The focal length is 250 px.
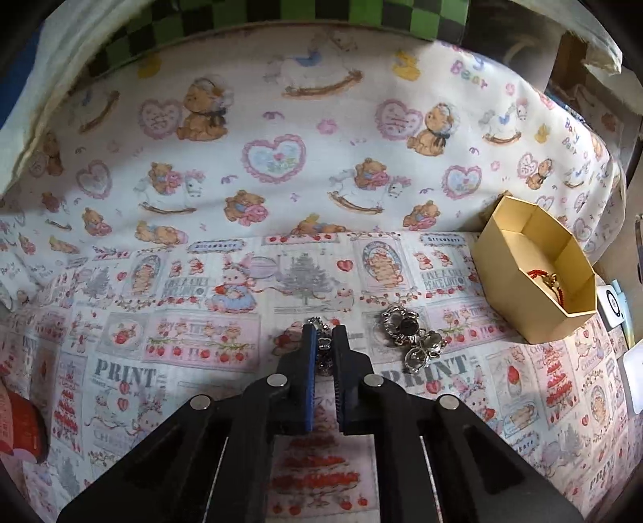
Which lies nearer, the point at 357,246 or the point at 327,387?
the point at 327,387

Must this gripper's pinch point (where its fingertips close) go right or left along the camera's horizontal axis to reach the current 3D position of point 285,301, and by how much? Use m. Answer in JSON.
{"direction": "left", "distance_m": 0.020}

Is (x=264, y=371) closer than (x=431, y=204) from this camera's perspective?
Yes

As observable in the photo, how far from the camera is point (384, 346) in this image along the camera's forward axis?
129mm

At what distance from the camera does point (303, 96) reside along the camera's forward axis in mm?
102

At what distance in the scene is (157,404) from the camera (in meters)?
0.095

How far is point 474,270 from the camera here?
0.540 feet

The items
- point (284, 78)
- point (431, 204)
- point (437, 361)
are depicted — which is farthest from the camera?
point (431, 204)

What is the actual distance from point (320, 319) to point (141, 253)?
0.509 ft

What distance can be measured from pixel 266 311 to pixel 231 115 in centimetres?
11.1

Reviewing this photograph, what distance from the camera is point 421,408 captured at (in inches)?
2.61

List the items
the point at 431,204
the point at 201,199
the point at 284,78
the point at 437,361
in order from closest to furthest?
1. the point at 284,78
2. the point at 437,361
3. the point at 201,199
4. the point at 431,204

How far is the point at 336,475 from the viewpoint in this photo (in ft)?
0.277

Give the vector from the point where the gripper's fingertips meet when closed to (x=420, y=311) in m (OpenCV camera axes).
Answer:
(0.063, -0.008, 0.013)

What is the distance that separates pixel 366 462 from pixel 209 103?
0.631 feet

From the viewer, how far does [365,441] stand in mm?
96

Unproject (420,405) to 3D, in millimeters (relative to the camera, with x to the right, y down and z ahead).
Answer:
(33, 45, 68)

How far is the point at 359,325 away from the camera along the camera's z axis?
0.137 metres

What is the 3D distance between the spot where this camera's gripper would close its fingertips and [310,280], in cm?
3.6

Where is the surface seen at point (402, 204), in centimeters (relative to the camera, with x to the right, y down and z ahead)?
(5.9, -4.6, 16.7)

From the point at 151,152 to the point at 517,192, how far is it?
0.920 feet

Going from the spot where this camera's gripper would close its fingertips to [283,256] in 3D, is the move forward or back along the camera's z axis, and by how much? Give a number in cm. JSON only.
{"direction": "forward", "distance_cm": 3.4}

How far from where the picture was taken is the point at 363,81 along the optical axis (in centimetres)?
9.7

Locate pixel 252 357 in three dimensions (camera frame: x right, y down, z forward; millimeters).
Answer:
(-35, 47, 120)

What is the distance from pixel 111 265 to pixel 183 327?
111 mm

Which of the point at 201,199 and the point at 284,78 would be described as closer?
the point at 284,78

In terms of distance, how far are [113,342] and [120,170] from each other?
11.1 cm
